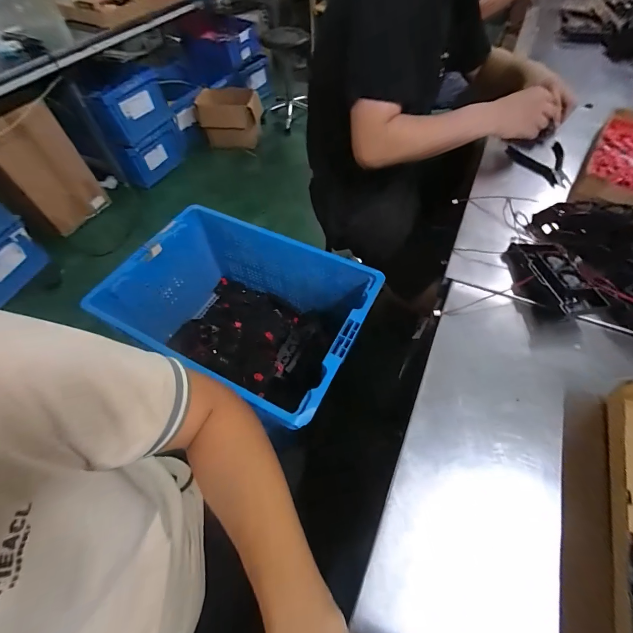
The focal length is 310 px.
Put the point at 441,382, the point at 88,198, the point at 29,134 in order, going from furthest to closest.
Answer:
the point at 88,198 → the point at 29,134 → the point at 441,382

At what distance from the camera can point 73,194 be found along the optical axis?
5.571 feet

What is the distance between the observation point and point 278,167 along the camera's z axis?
6.834 ft

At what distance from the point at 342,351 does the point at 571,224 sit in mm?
453

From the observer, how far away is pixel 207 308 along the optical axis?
105.6cm

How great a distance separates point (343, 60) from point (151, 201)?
1567 millimetres

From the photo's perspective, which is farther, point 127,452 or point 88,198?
point 88,198

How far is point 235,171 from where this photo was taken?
6.877 ft

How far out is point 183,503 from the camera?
1.390 ft

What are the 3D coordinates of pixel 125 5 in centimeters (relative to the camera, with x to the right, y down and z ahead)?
(-89.0, -145.0, 145.2)

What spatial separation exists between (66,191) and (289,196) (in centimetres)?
122.3

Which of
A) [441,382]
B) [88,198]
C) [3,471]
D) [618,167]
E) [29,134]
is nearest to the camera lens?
[3,471]

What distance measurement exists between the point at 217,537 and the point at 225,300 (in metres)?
0.677

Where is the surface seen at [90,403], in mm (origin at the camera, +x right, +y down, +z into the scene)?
(-157, 61, 216)

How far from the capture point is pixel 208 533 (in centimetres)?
49.9

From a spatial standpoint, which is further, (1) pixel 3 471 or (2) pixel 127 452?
(2) pixel 127 452

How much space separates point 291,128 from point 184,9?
3.007 ft

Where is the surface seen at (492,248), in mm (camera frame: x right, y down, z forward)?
(290, -112, 512)

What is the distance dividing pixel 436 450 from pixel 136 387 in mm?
312

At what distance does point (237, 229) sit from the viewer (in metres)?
0.846

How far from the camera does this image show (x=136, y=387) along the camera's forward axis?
254 millimetres

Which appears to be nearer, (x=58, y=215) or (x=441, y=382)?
(x=441, y=382)

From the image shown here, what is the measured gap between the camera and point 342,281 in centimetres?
79.4
